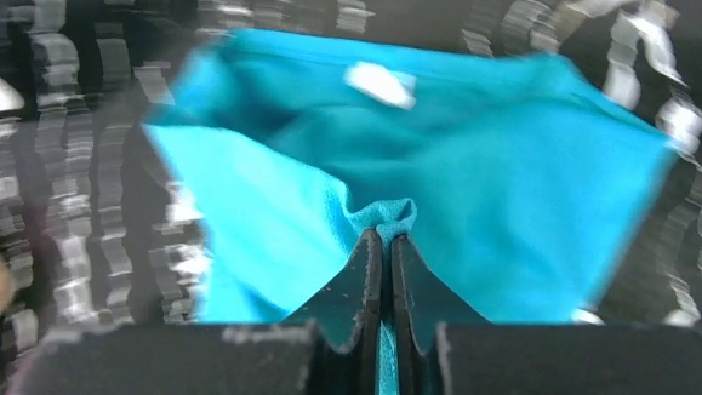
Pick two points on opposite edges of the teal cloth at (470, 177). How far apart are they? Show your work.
Physical size ≈ 22.0 cm
Opposite edges: (178, 176), (663, 178)
Size in pixels = sqrt((663 - 178)^2 + (178 - 176)^2) = 485 px
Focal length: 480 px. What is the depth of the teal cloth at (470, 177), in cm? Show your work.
Depth = focal length * physical size / size in pixels = 480 * 22.0 / 485 = 21.8 cm
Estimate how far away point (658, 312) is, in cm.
21.1
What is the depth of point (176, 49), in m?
0.270
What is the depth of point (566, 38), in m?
0.210
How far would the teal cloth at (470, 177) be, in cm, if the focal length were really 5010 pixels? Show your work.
Depth = focal length * physical size / size in pixels = 5010 * 22.0 / 485 = 227.3 cm
